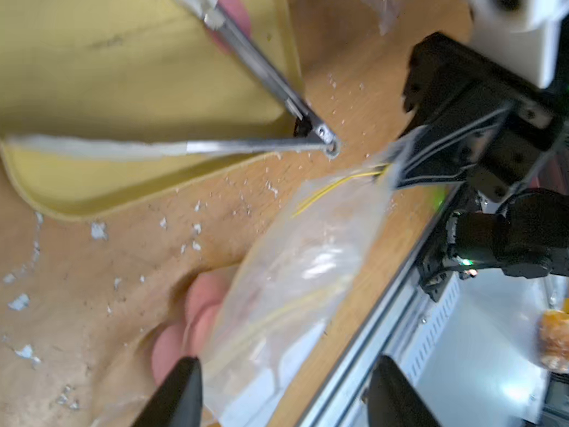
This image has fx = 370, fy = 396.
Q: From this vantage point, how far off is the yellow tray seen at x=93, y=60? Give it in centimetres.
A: 22 cm
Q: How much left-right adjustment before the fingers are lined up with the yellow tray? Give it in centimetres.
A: Left by 11 cm
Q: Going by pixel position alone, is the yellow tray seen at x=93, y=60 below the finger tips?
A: No
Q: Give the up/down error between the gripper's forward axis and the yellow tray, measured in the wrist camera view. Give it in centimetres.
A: Up by 4 cm
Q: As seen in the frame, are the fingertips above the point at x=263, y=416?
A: Yes
